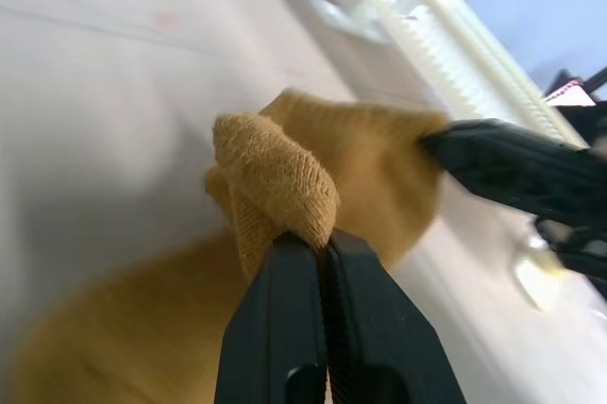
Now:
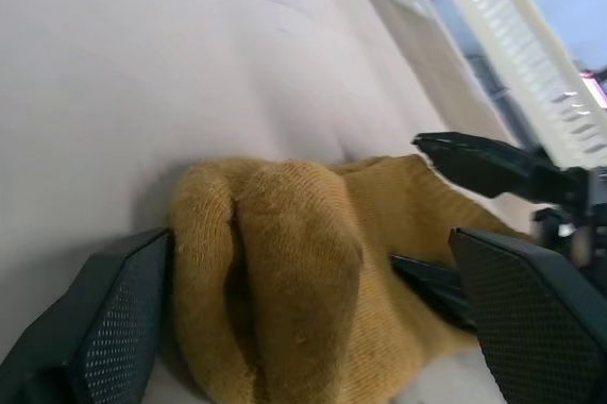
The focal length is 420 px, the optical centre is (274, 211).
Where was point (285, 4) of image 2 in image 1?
[189, 46]
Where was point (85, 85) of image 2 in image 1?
out of view
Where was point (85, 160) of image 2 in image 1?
out of view
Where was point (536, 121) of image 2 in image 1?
hidden
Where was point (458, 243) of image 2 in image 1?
on the gripper
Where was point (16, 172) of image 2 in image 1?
out of view
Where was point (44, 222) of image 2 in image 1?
out of view
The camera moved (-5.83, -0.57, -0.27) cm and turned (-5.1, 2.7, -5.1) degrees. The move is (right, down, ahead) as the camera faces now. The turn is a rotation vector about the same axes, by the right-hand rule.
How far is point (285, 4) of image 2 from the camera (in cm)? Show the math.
Match in image 1: (189, 46)
Lens distortion: small
Corrected for the turn = (189, 46) rotated by (5.1, -2.7, 5.1) degrees = (182, -9)
Parallax in x = 182 − 285 = -103 px
Pixels from centre = 182 − 274 = -92 px
Depth = (focal length × move right − pixels from centre × move ahead) / parallax = (420 × (-5.83) − (-92) × (-0.27)) / (-103) = (-2448.6 − 24.84) / (-103) = -2473.44 / (-103) = 24.0 cm
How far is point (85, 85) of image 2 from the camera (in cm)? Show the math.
Match in image 1: out of view, so can't triangulate
Depth ≈ 11.1 cm
